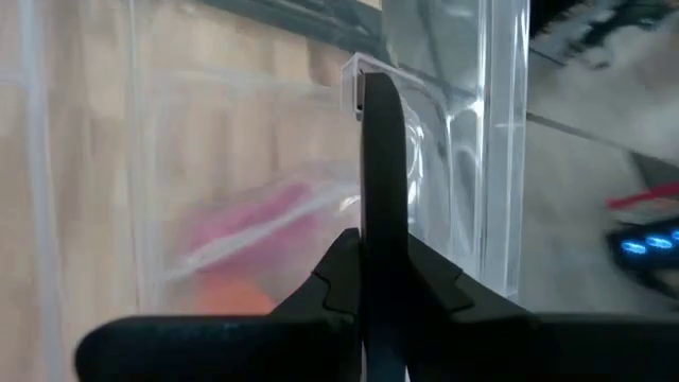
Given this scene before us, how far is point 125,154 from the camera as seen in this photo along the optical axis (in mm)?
286

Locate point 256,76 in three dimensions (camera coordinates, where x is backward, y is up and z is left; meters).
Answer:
(-0.381, 0.126, 0.092)

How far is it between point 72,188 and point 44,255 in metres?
0.051

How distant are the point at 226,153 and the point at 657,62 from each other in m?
4.718

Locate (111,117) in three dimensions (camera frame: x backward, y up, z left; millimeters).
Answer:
(-291, 63, 193)

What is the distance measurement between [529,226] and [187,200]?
6.809ft

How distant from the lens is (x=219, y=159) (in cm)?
32.3

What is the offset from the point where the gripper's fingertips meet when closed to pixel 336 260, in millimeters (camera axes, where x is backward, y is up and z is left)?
(29, 2, 11)

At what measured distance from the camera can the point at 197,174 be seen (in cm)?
30.8

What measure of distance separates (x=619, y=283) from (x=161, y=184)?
274.7 cm

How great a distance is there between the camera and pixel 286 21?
43.0 centimetres

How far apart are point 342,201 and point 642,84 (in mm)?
4593

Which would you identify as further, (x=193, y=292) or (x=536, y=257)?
(x=536, y=257)

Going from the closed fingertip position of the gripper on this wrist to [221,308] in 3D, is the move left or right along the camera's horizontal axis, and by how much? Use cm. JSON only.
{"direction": "left", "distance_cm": 10.5}

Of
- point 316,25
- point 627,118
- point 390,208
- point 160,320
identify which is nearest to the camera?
point 160,320

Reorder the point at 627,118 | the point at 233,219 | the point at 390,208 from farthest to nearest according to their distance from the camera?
1. the point at 627,118
2. the point at 233,219
3. the point at 390,208

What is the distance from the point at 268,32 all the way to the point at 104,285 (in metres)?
0.321

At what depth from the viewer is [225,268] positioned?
28.8 centimetres

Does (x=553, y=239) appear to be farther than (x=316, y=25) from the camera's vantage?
Yes

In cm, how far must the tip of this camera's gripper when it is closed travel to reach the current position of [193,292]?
21.2

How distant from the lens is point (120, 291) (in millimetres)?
246

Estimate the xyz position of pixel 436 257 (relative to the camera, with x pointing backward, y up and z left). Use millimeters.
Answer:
(-83, -16, -23)

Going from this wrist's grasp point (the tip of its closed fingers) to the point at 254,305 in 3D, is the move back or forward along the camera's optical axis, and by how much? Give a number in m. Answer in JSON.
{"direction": "forward", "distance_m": 0.179}

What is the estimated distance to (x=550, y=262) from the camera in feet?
6.295

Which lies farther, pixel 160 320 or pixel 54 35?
pixel 54 35

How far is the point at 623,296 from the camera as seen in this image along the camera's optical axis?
7.013ft

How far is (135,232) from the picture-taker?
0.266 metres
